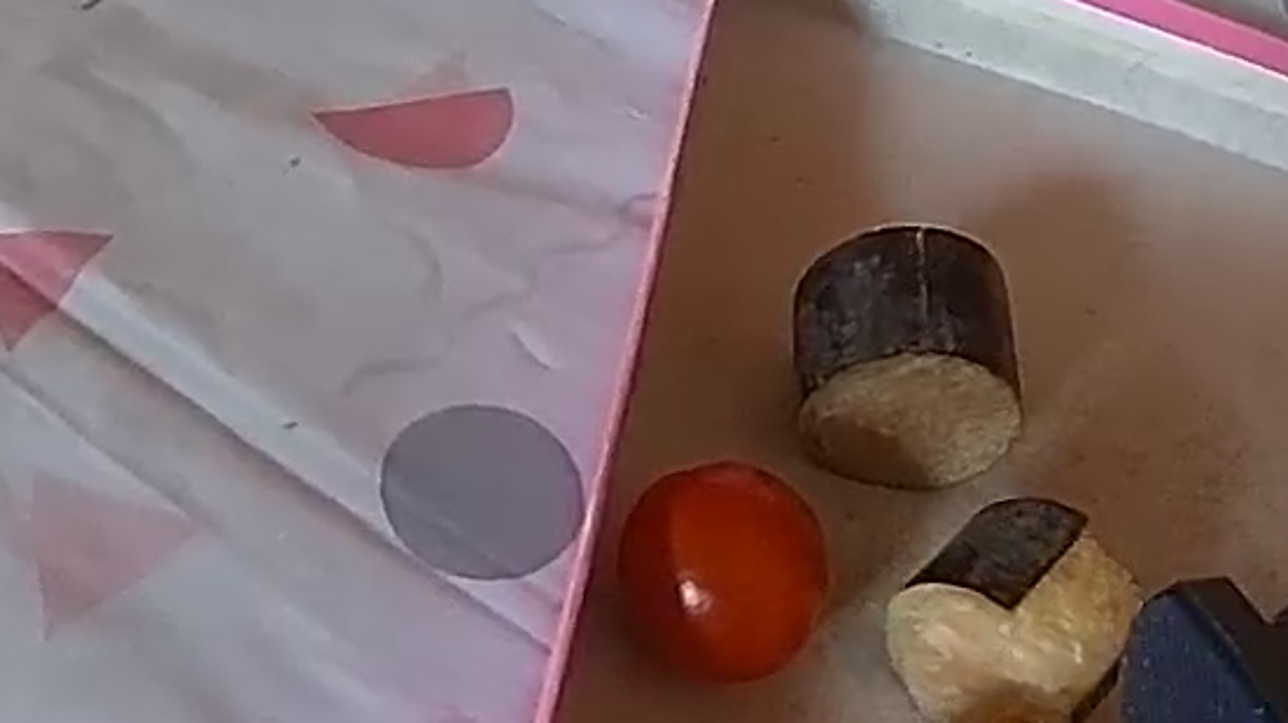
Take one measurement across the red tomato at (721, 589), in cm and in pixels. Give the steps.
Actual span: about 3.0 cm
Opposite edges: (721, 462), (721, 679)
Apparent span = 679 - 462 = 217 px
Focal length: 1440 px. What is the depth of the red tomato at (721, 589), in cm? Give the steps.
Depth = focal length * actual span / apparent span = 1440 * 3.0 / 217 = 19.9 cm
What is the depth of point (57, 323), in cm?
21.6
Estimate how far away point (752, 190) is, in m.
0.264
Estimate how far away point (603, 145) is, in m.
0.271
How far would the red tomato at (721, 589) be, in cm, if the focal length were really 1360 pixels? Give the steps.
Depth = focal length * actual span / apparent span = 1360 * 3.0 / 217 = 18.8 cm
